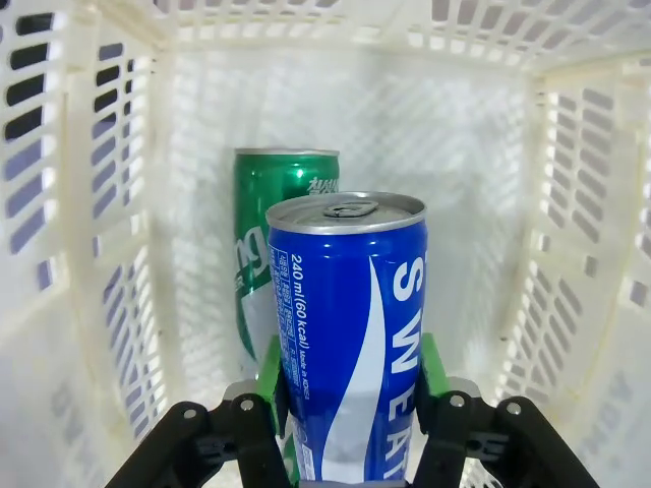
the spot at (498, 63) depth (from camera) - 7.0 inches
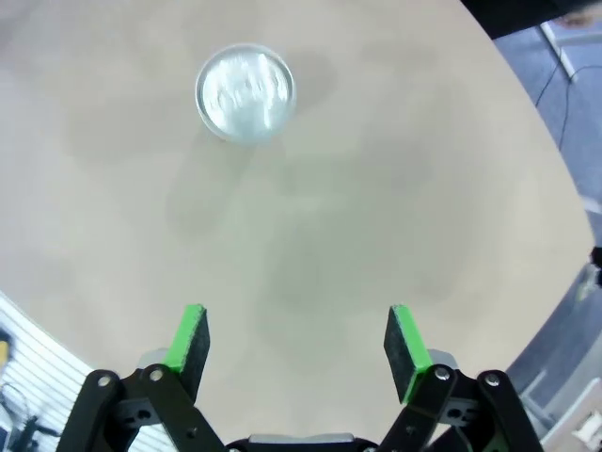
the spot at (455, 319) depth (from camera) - 15.2 inches
